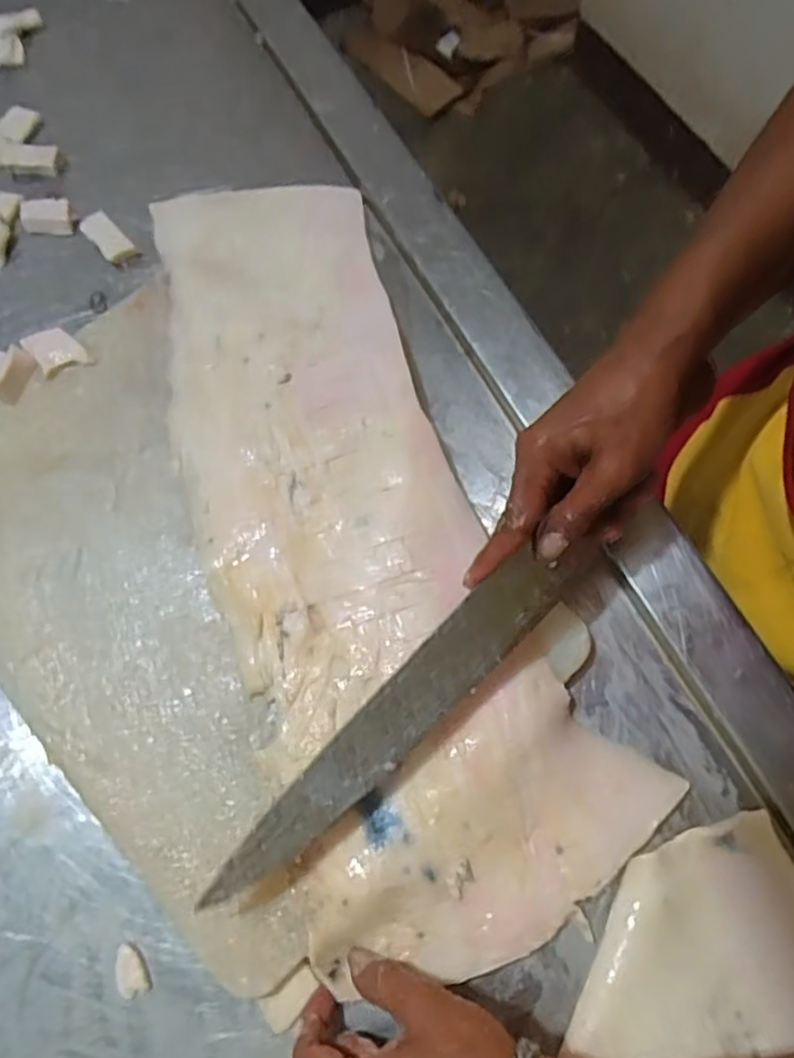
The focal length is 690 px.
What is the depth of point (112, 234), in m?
0.57
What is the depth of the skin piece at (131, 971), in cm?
40.3
